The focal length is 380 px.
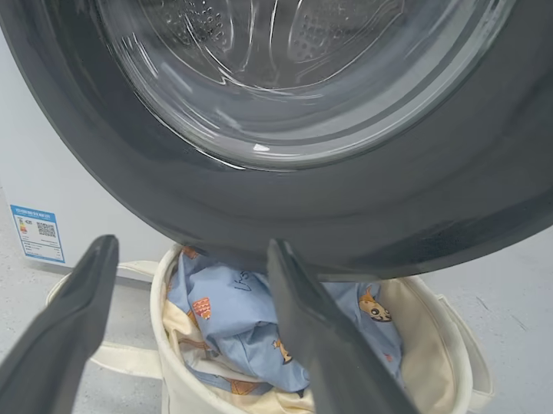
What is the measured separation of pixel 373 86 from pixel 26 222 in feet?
1.639

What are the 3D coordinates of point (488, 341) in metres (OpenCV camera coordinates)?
(0.364, 0.235, 0.728)

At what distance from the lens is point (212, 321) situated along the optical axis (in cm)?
35.1

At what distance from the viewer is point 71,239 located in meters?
0.532

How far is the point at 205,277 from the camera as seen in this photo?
0.380m

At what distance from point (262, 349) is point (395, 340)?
0.174 meters

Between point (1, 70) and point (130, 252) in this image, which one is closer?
point (1, 70)

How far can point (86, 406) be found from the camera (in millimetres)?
455

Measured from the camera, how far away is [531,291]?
866 mm

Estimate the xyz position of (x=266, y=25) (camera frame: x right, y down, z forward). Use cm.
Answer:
(-1.1, -18.5, 39.1)

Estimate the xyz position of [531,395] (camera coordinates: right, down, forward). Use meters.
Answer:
(0.400, 0.300, 0.665)

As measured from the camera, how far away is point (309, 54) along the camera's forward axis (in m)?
0.404

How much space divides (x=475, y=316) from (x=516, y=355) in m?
0.085

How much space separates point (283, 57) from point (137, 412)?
470mm

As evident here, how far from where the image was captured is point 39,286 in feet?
1.876

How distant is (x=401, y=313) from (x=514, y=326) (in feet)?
1.402

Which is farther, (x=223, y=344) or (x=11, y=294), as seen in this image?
(x=11, y=294)

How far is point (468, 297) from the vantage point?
2.638 feet

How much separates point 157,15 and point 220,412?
14.67 inches

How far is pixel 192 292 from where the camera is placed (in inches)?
14.57

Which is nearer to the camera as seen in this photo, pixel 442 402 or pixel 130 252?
pixel 442 402
